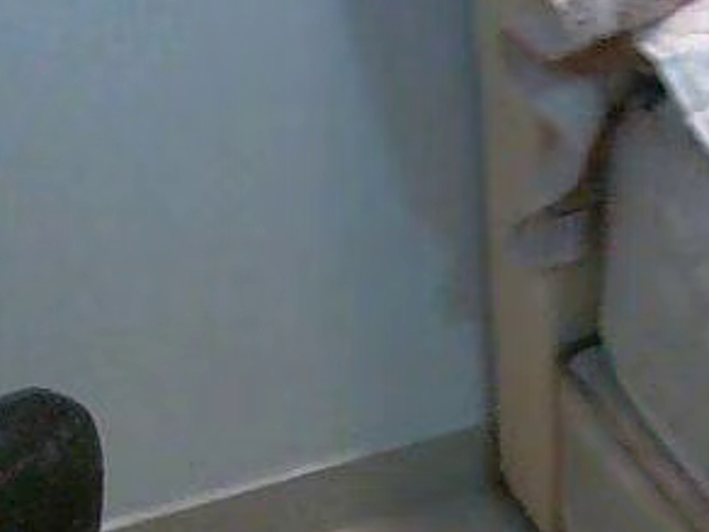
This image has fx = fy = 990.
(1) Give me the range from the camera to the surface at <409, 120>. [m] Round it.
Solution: Approximately 0.89 m.
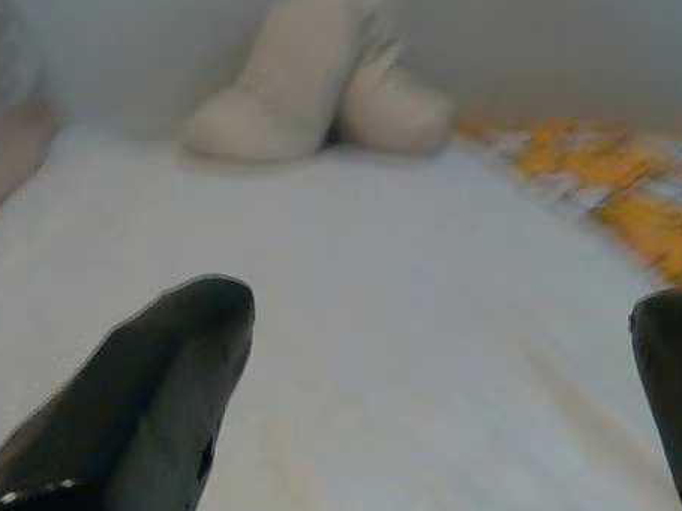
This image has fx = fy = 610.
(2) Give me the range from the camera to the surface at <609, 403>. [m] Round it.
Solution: Approximately 0.46 m.
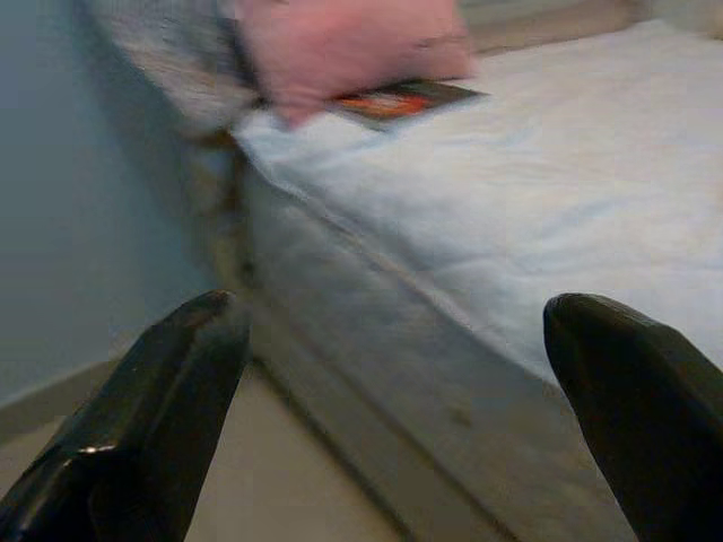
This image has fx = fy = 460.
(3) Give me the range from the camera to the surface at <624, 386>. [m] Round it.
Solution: Approximately 0.08 m.
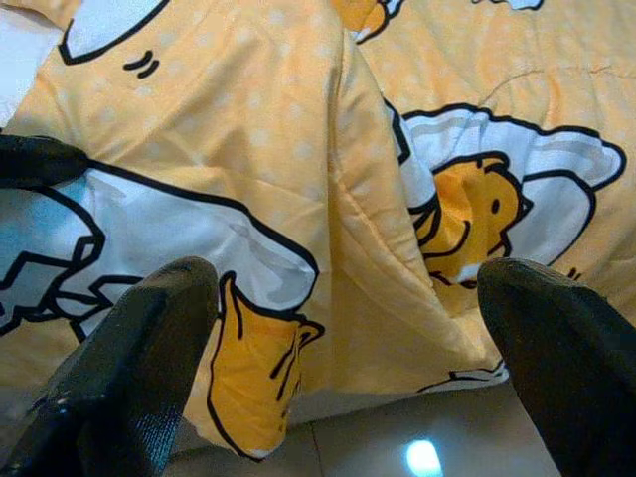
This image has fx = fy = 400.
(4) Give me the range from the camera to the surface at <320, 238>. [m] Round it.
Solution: Approximately 0.26 m.
